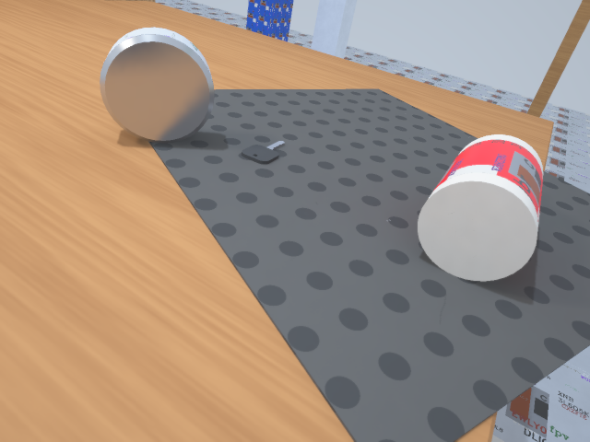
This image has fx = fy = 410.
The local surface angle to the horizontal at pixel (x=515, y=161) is 10 deg.
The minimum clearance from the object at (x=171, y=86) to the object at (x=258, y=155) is 3.8 cm.
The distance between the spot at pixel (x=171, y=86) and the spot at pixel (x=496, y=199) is 24.3 cm.
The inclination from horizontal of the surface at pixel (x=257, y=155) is 4 deg.
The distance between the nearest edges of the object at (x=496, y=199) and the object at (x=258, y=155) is 13.6 cm.
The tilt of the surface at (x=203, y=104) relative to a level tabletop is 90 deg.
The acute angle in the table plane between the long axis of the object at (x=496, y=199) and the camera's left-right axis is 60 deg.
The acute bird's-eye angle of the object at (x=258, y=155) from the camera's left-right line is 61 deg.
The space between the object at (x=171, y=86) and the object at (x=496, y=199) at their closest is 18.7 cm.
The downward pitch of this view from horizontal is 33 deg.
